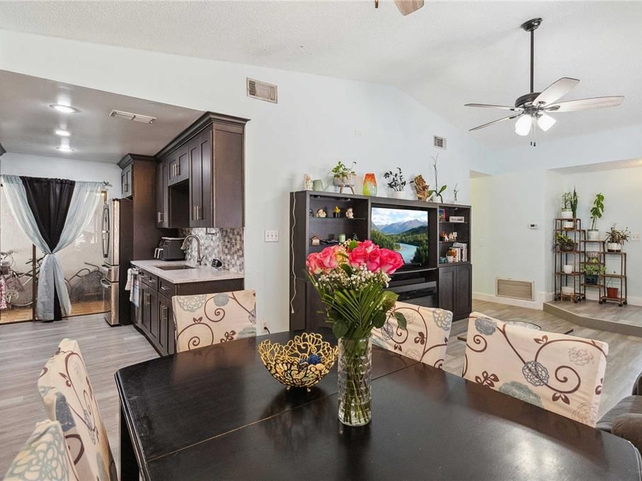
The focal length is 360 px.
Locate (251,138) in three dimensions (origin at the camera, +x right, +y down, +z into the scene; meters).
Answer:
(-0.69, -1.02, 3.61)

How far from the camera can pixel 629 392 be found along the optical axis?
9.89ft

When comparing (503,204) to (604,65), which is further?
(503,204)

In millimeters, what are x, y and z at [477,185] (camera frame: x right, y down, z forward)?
(3134, -1114, 7195)

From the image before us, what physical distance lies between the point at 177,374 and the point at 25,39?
2716mm

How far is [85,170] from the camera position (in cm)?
560

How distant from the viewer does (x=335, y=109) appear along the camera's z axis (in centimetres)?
419

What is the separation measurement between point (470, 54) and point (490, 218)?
152 inches

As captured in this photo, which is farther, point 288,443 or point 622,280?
point 622,280

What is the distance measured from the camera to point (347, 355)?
1.08m

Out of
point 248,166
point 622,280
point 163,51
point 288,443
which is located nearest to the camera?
point 288,443

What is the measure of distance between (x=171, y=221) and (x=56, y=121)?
5.47 ft

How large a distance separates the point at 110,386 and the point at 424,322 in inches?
110

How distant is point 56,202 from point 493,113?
6.60 meters

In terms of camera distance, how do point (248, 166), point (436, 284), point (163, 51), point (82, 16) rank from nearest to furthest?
point (82, 16) < point (163, 51) < point (248, 166) < point (436, 284)

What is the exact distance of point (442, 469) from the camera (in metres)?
0.88

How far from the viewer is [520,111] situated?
11.5ft

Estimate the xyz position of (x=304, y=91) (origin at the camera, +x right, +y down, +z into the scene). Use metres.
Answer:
(-0.18, -1.64, 3.94)

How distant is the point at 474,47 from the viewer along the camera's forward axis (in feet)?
12.1

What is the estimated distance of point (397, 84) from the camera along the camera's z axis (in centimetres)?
462

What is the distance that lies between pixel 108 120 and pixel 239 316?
8.78 feet

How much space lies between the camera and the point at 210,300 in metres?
2.09

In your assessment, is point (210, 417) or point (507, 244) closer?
point (210, 417)
